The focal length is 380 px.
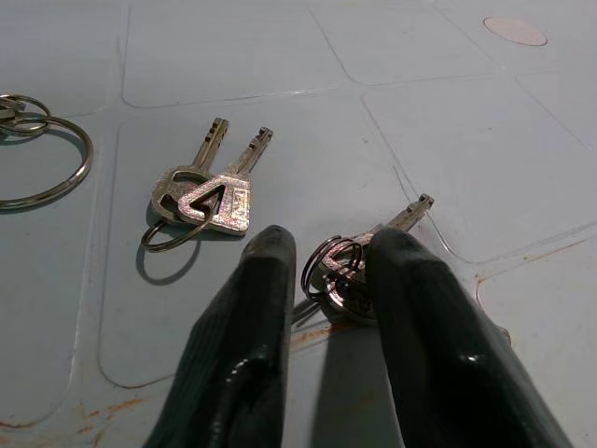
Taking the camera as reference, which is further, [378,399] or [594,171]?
[594,171]

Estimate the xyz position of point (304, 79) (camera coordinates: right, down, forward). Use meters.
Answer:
(0.003, -0.068, 0.183)

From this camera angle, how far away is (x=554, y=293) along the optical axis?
121 millimetres

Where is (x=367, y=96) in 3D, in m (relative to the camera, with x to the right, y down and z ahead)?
(0.033, -0.060, 0.181)

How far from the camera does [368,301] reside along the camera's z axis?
0.344ft

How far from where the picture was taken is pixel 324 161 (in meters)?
0.145

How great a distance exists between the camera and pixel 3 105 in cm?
13.1

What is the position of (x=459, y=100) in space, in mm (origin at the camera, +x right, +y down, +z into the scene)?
(82, -62, 192)

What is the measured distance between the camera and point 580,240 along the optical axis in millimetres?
138

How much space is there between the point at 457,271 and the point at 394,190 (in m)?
0.037

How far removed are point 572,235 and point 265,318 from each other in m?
0.129

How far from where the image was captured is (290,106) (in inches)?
6.53

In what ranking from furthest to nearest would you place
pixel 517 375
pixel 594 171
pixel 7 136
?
pixel 594 171, pixel 7 136, pixel 517 375

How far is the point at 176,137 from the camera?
5.58 inches

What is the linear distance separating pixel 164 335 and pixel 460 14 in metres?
0.298

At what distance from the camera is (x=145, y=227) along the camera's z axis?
0.114 meters

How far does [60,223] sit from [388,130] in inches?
5.08

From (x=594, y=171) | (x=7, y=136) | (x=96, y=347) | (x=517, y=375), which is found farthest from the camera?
(x=594, y=171)

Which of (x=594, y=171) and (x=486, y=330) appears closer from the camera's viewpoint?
(x=486, y=330)

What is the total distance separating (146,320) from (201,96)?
0.335 ft

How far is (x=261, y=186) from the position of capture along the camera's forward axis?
131mm

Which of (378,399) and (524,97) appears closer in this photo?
(378,399)

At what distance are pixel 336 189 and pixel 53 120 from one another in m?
0.105
